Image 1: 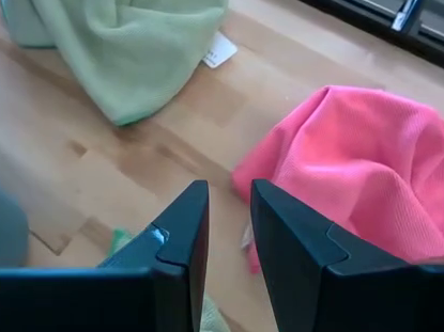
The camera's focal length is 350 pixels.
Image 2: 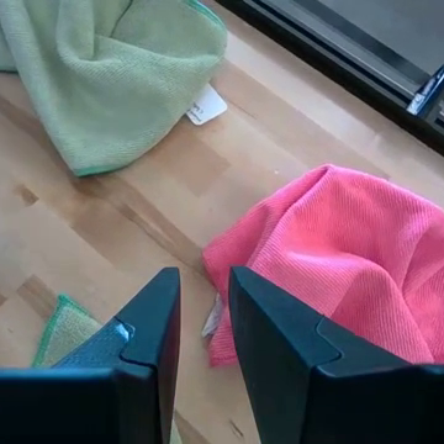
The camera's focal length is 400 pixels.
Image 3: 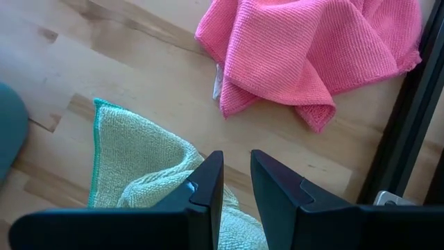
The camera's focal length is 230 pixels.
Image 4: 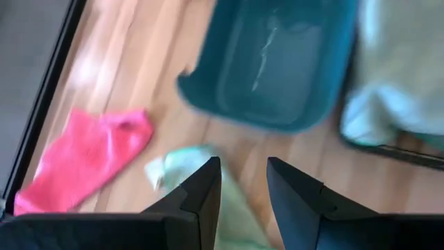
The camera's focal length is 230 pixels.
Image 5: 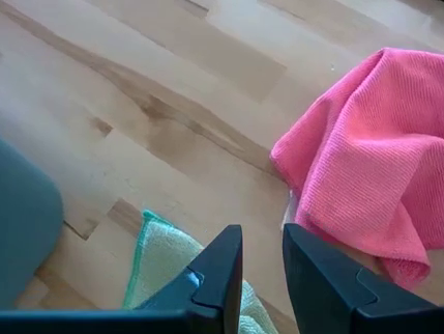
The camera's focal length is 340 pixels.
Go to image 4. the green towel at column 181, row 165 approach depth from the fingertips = 25 cm
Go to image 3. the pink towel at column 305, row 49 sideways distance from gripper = Right 6 cm
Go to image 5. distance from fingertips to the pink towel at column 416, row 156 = 17 cm
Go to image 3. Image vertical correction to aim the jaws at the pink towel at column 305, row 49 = Up
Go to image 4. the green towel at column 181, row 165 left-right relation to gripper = Left
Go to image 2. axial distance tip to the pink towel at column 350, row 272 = 14 cm
